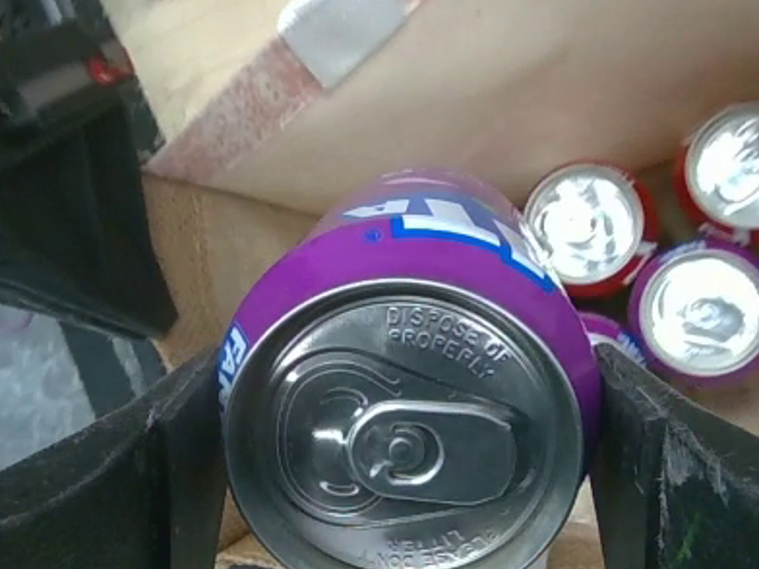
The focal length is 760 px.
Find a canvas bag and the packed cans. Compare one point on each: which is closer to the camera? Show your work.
Canvas bag: at (599, 33), depth ≈ 29.2 cm
Packed cans: at (754, 169), depth ≈ 32.4 cm
Compare the depths: 29.2 < 32.4
Closer: canvas bag
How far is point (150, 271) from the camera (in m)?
0.250
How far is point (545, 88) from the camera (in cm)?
32.0
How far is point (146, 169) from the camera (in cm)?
26.1
